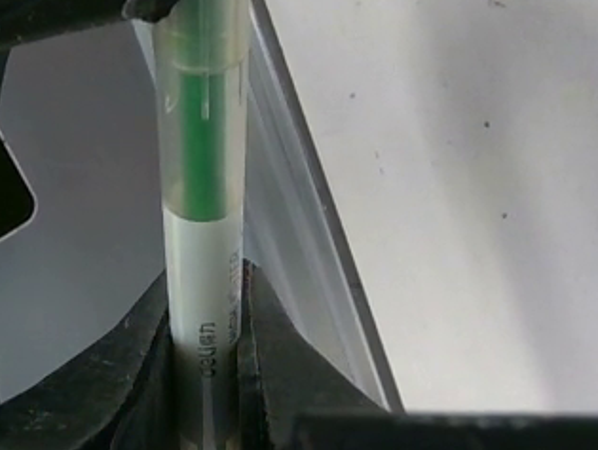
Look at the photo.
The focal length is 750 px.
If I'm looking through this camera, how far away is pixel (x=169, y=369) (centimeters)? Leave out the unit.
10.8
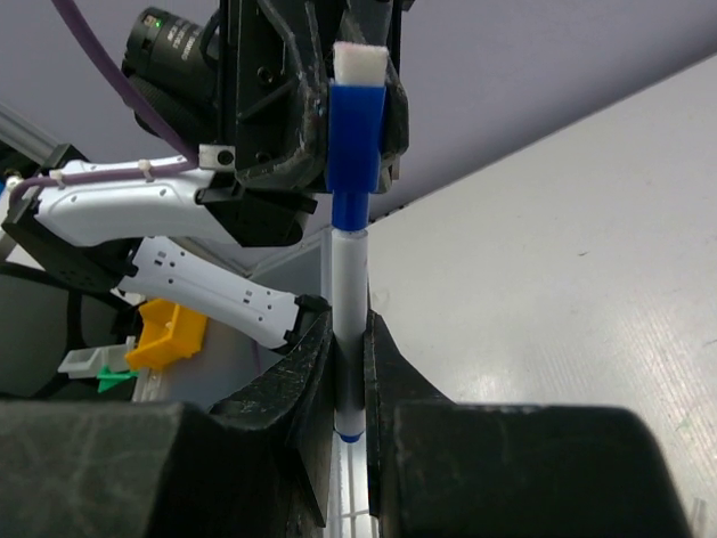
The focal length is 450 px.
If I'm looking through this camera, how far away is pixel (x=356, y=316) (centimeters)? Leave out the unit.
12.2
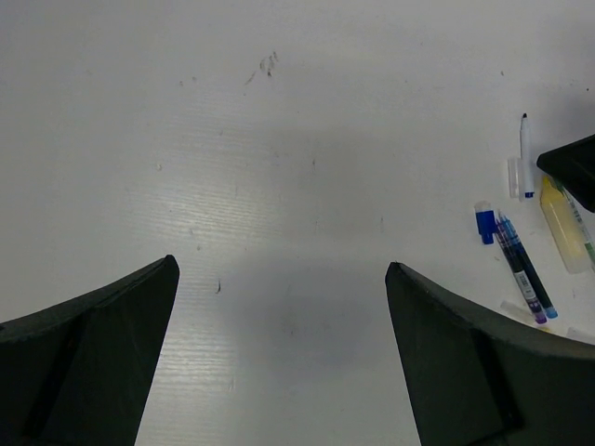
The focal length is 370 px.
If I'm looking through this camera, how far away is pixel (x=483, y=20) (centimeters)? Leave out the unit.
38.1
